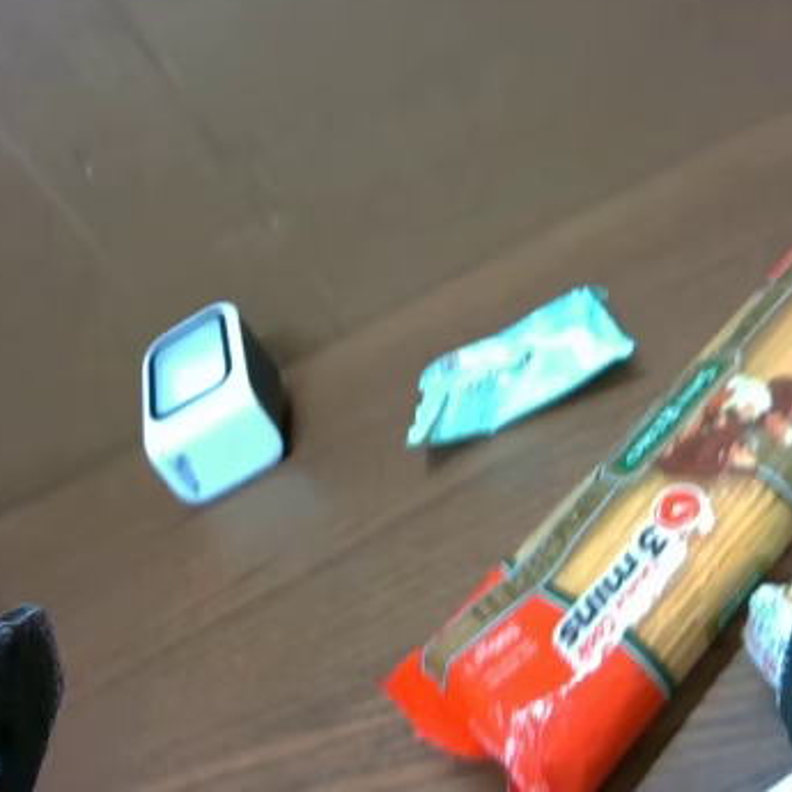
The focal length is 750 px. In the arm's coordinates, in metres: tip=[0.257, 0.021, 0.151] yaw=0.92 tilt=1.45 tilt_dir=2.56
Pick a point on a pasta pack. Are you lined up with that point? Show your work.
Pasta pack: at (533, 687)
Spot straight below the gripper: below the image
Offset right in the image ≈ -0.034 m
Offset up in the image ≈ 0.086 m
Image right, in the arm's axes = (cos(yaw), sin(yaw)) = (cos(0.92), sin(0.92)) = (0.606, 0.796)
Image up, in the arm's axes = (-sin(yaw), cos(yaw)) = (-0.796, 0.606)
Move = offset right × image right + offset up × image up = -0.034 × (0.606, 0.796) + 0.086 × (-0.796, 0.606) = (-0.089, 0.025) m
Goal = tip + move = (0.257, 0.021) + (-0.089, 0.025) = (0.168, 0.046) m
Length of the move = √((-0.089)² + 0.025²) = 0.092 m
Lined up (within 0.02 m)? 0.092 ≥ 0.02, so no
